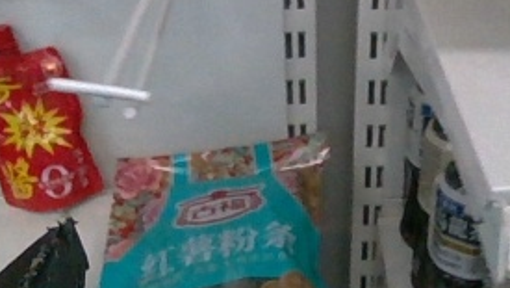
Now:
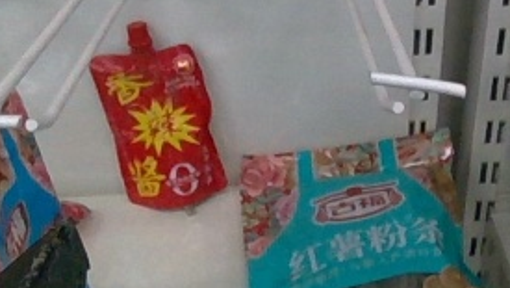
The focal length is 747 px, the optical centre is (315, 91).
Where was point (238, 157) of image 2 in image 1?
[113, 159]
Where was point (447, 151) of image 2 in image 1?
[323, 155]
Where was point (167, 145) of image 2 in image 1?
[38, 148]
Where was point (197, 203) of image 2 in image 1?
[72, 205]
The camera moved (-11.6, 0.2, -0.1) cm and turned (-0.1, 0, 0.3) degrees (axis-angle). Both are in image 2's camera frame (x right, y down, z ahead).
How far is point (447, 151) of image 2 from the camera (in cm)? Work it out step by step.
In image 1: (323, 155)
Lens distortion: small
Corrected for the turn = (323, 155) rotated by (0.1, 0, -0.3) degrees = (323, 154)
Disparity in x = 323 - 447 = -124 px
Pixels from centre = 323 - 315 = 8 px
Depth = (focal length · move right - pixels from centre · move ahead) / disparity = (747 · (-11.6) - 8 · (-0.1)) / (-124) = (-8665.2 - (-0.8)) / (-124) = -8664.4 / (-124) = 69.9 cm
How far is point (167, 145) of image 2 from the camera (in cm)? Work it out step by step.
In image 1: (38, 148)
Lens distortion: small
Corrected for the turn = (38, 148) rotated by (0.1, 0, -0.3) degrees = (38, 148)
Disparity in x = 38 - 167 = -129 px
Pixels from centre = 38 - 315 = -277 px
Depth = (focal length · move right - pixels from centre · move ahead) / disparity = (747 · (-11.6) - (-277) · (-0.1)) / (-129) = (-8665.2 - 27.7) / (-129) = -8692.9 / (-129) = 67.4 cm
